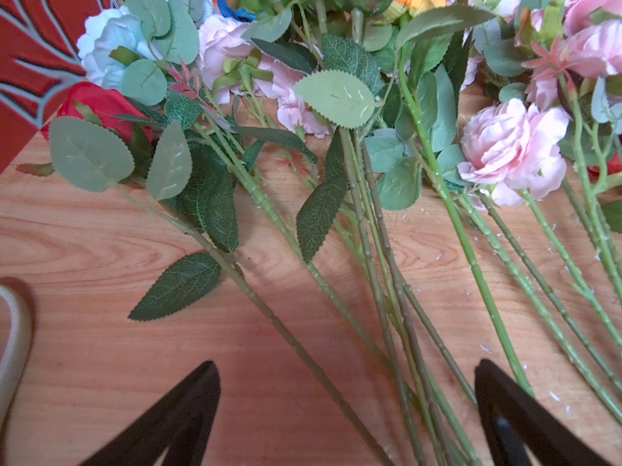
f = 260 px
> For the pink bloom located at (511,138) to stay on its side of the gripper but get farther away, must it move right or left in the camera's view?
Right.
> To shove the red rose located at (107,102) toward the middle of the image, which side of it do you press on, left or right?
Left.
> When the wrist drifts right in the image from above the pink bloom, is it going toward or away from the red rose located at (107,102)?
Away from.
